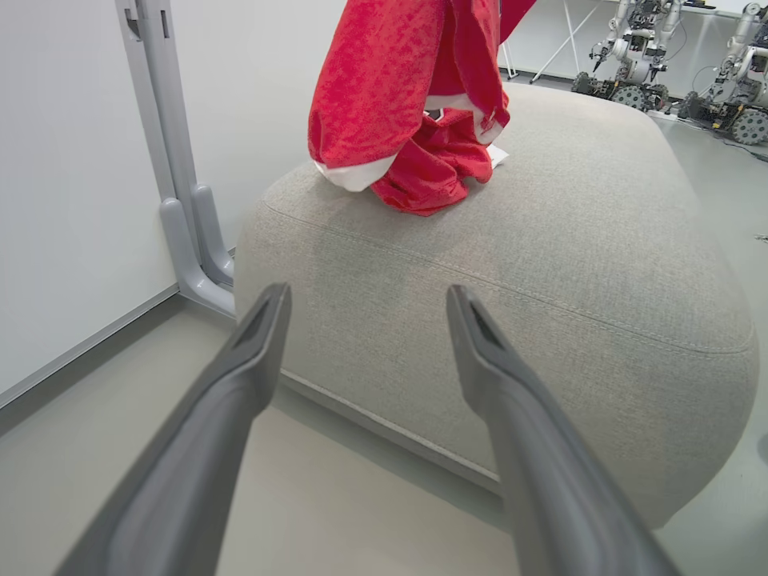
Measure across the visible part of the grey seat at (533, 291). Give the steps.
Actual span ≈ 52.0 cm
Edge pixels: (243, 226), (758, 342)
Span in the image = √((758 - 243)² + (342 - 226)²) = 528 px
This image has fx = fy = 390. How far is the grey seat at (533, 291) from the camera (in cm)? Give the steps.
Distance = focal length × actual span / span in the image = 390 × 52.0 / 528 = 38.4 cm
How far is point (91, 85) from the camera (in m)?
0.487
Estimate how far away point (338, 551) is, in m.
0.454
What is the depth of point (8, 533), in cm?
43.1
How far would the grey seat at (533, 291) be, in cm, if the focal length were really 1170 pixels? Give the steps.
Distance = focal length × actual span / span in the image = 1170 × 52.0 / 528 = 115.2 cm
